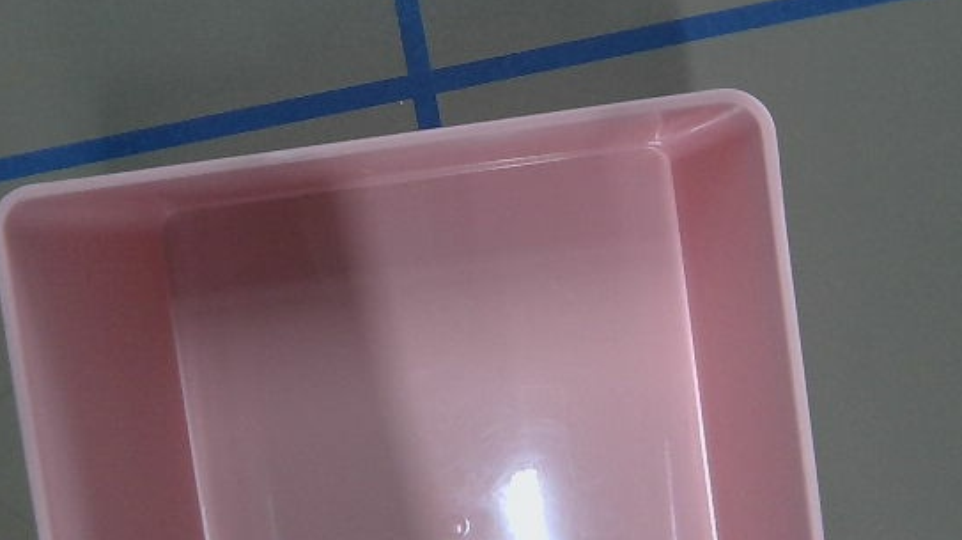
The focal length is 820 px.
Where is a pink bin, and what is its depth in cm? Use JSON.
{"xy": [450, 392], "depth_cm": 35.4}
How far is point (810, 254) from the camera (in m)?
0.347
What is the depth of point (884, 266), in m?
0.345
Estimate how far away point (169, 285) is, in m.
0.357
